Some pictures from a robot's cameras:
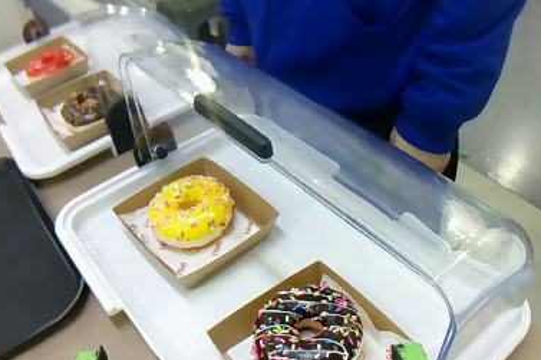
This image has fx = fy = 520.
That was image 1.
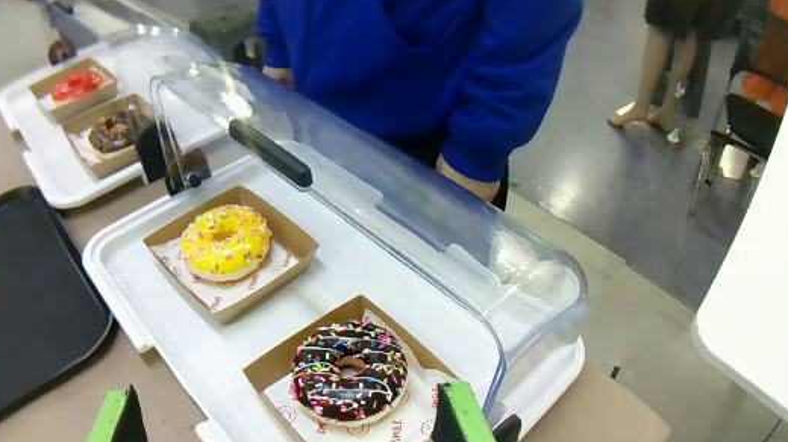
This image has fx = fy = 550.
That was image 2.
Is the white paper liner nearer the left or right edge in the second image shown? Left
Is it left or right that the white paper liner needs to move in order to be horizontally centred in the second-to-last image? Right
